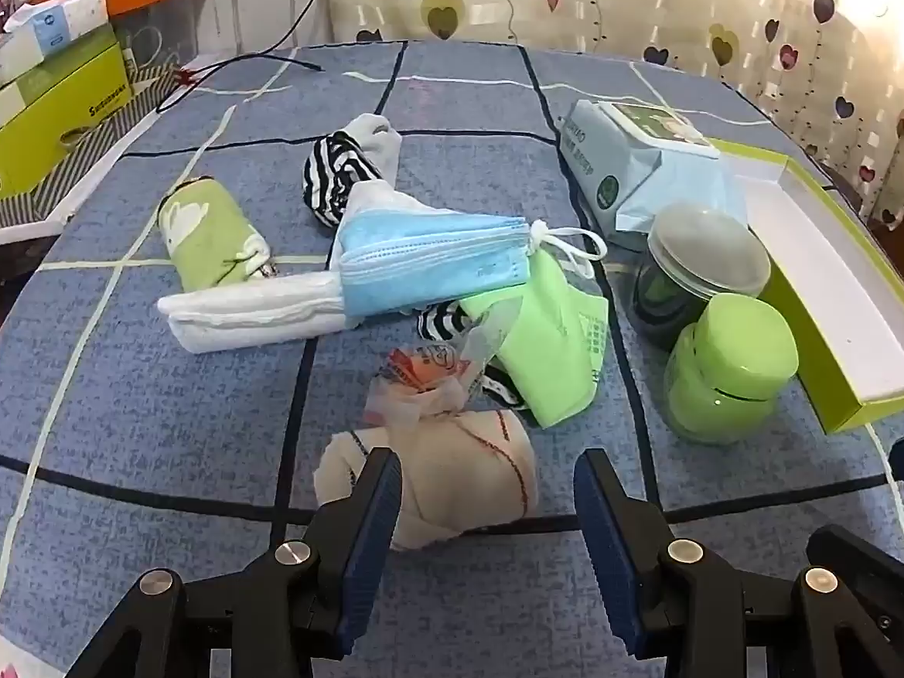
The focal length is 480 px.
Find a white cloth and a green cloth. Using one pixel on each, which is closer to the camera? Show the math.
White cloth: at (467, 468), depth ~ 15.8 cm
Green cloth: at (553, 349), depth ~ 20.9 cm
Compare the depths: 15.8 < 20.9
Closer to the camera: white cloth
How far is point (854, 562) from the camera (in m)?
0.095
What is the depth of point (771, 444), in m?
0.217
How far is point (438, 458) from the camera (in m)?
0.157
